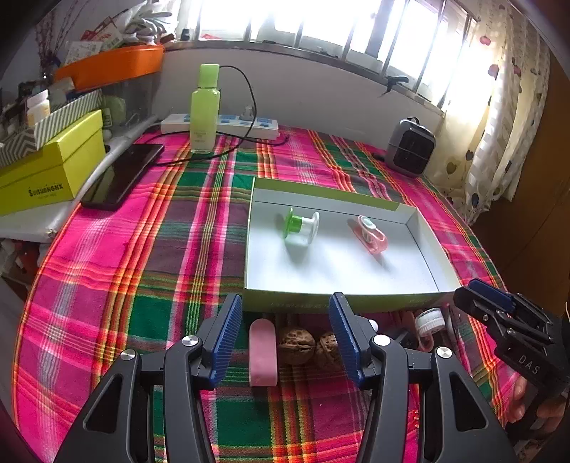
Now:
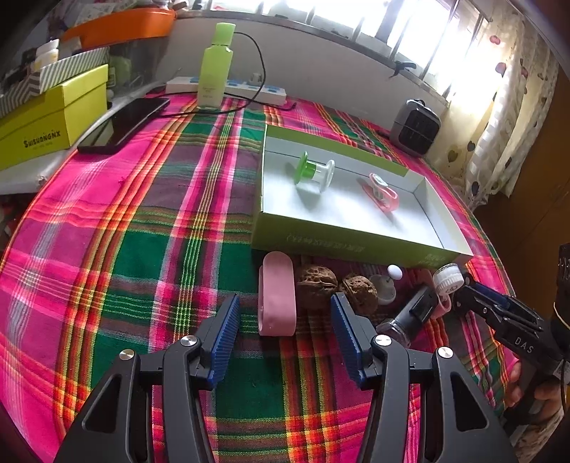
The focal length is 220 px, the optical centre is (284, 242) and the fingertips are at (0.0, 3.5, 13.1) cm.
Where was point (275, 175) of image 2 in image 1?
[265, 229]
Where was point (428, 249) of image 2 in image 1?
[411, 296]
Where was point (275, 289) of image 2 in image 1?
[260, 352]
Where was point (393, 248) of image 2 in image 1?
[374, 302]
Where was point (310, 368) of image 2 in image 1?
[293, 408]
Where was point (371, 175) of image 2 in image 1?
[359, 218]
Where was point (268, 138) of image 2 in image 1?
[256, 191]
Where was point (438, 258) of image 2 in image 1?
[422, 300]
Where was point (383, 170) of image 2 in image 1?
[374, 207]
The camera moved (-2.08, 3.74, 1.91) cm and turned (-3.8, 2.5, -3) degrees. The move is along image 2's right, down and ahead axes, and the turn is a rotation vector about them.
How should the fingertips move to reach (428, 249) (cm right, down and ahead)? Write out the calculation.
Match in image 1: (411, 296)
Lens distortion: too large to triangulate
Estimated depth ≈ 16.1 cm
Right of the camera ≈ 12.5 cm
Down from the camera ≈ 0.6 cm
Offset = (right, down, depth) - fingertips = (12.5, 0.6, 16.1) - (0.0, 3.5, 13.1) = (12.5, -2.9, 3.0) cm
Between the fingers? no
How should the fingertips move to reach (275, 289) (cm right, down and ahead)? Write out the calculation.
Match in image 1: (260, 352)
Lens distortion: too large to triangulate
Estimated depth ≈ 11.6 cm
Right of the camera = (x - centre x) × depth / focal length = (275 - 284) × 11.6 / 220 = -0.5 cm
Down from the camera = (y - centre y) × depth / focal length = (289 - 242) × 11.6 / 220 = 2.5 cm
Offset = (right, down, depth) - fingertips = (-0.5, 2.5, 11.6) - (0.0, 3.5, 13.1) = (-0.5, -1.0, -1.5) cm
Between the fingers? maybe
